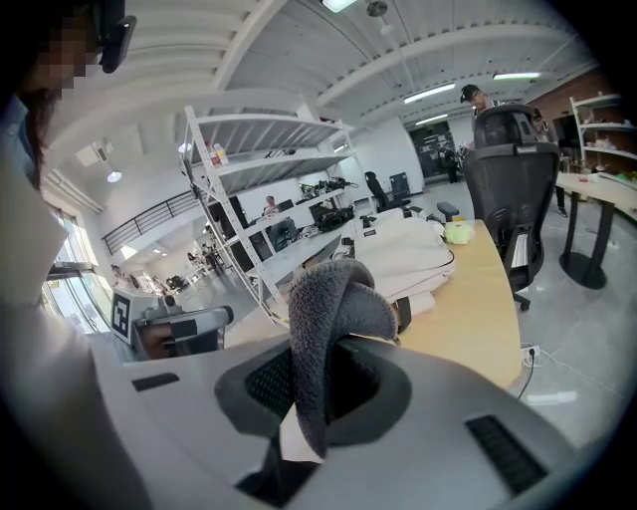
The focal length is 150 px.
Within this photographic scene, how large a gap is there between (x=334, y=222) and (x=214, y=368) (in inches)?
70.97

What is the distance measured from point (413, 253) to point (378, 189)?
8.089ft

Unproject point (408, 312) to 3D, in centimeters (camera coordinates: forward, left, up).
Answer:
(26.4, -18.1, -10.8)

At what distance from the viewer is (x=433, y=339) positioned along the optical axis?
8.26 inches

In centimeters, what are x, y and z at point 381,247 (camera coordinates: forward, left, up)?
(44.8, -20.0, 3.3)

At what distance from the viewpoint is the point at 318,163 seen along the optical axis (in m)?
1.73

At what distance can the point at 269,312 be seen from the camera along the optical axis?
1.58m

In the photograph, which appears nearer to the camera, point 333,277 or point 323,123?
point 333,277

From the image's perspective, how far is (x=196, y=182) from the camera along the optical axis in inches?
39.47

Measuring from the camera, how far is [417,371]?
47 millimetres

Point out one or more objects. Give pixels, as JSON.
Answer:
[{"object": "black office chair", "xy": [508, 180]}]

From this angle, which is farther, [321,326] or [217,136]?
[217,136]

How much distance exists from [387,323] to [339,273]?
0.166 feet

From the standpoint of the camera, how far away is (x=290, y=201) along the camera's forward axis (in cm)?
118.9

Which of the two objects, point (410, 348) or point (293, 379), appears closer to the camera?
point (293, 379)

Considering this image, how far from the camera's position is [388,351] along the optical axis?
2.65 inches

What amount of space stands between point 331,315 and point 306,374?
0.129ft

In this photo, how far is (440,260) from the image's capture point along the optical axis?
28.4 cm
